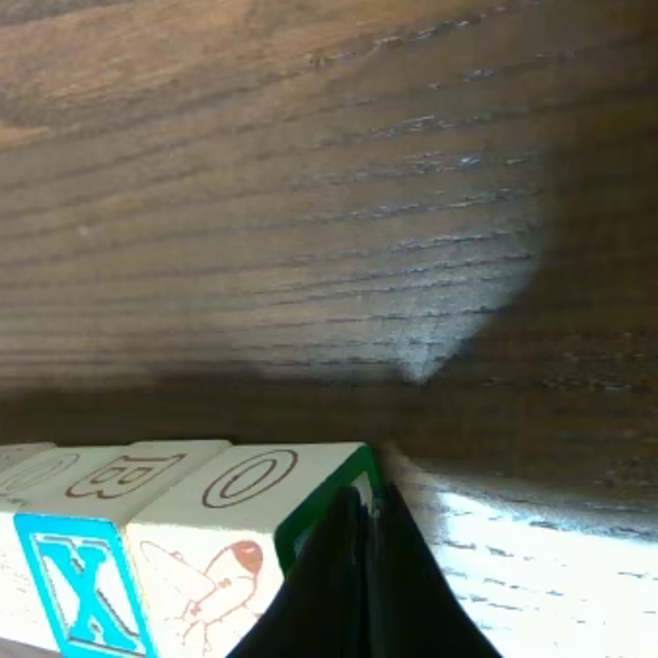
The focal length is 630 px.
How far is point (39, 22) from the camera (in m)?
0.12
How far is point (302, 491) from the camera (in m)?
0.10
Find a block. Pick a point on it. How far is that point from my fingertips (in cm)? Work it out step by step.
Where the fingertips would meet: pixel (349, 537), depth ≈ 9.5 cm
Block: pixel (215, 538), depth ≈ 8.9 cm
Forward = object depth − fingertip depth = 8.9 − 9.5 = -0.6 cm
Right of the fingertips ≈ -1.9 cm
Down from the fingertips ≈ -0.2 cm
Straight-line distance = √(forward² + right² + down²) = √((-0.6)² + (-1.9)² + (-0.2)²) = 2.0 cm
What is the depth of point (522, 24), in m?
0.08
